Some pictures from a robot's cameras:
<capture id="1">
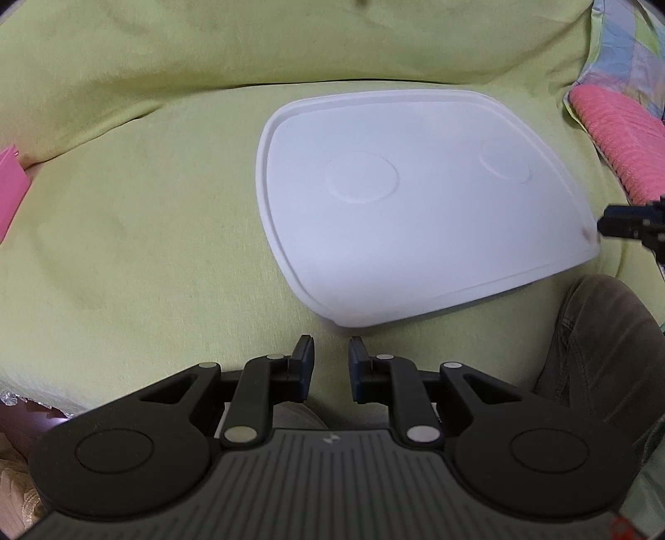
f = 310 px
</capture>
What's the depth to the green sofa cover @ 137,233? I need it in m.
Depth: 0.375 meters.
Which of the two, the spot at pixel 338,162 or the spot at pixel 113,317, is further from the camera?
The spot at pixel 113,317 is further away.
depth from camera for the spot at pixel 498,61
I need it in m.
Looks like 0.491 meters.
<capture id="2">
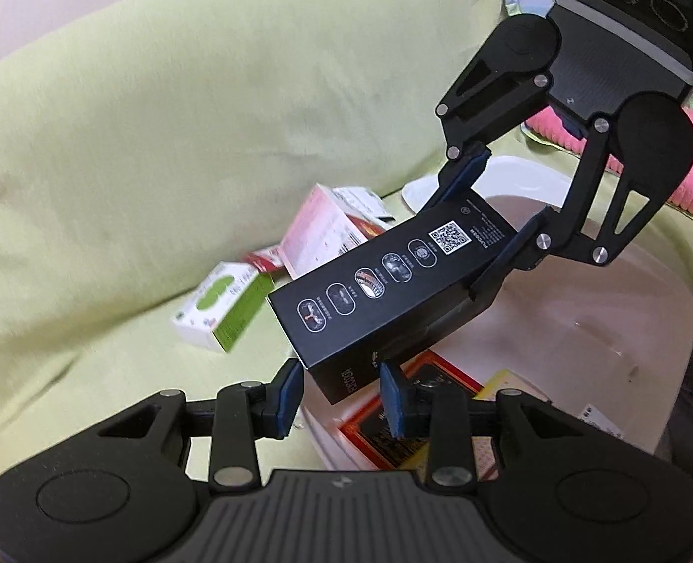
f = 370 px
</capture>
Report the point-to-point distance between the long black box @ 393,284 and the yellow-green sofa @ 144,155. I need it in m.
Best guess: 0.334 meters.
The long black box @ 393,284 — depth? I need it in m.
Around 0.155 meters.
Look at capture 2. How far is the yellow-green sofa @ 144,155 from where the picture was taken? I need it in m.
Close to 0.344 meters.
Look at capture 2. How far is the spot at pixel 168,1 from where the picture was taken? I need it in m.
The spot at pixel 168,1 sits about 0.287 meters away.
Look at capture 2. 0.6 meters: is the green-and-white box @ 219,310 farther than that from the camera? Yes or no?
no
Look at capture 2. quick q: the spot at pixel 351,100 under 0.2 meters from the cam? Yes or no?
no
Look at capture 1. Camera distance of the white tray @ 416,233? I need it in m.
The camera is 0.213 meters from the white tray @ 416,233.
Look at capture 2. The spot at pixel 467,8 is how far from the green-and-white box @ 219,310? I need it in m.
~0.575 meters
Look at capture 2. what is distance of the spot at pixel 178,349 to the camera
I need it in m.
The camera is 0.465 meters from the spot at pixel 178,349.
